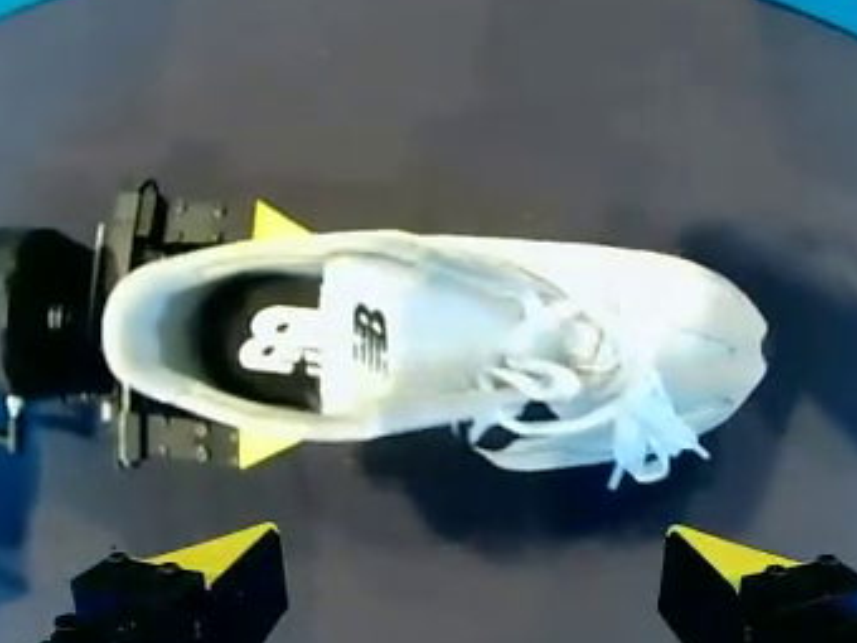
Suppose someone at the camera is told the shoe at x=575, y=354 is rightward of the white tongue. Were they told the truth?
Yes
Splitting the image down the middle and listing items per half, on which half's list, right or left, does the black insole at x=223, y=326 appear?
Left
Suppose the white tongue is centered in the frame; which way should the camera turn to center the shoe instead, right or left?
Right
